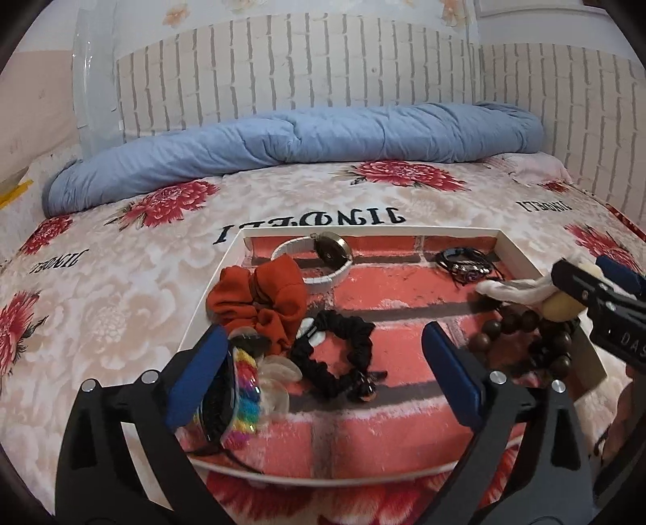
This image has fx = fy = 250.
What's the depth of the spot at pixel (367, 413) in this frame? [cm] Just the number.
13.5

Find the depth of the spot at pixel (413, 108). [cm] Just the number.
72.3

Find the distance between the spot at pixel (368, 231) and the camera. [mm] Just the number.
276

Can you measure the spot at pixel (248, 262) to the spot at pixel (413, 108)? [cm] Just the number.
80.2

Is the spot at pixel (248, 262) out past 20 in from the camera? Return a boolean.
False

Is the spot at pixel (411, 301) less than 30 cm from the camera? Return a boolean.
True

